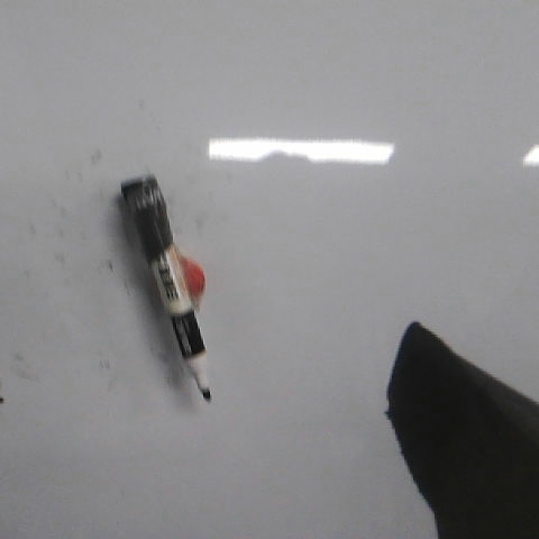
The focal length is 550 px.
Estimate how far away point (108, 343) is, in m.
0.339
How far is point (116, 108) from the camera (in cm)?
32.3
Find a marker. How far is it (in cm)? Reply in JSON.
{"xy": [142, 193], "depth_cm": 30.4}
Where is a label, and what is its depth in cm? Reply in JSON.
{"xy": [166, 266], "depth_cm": 30.9}
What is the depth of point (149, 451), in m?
0.350
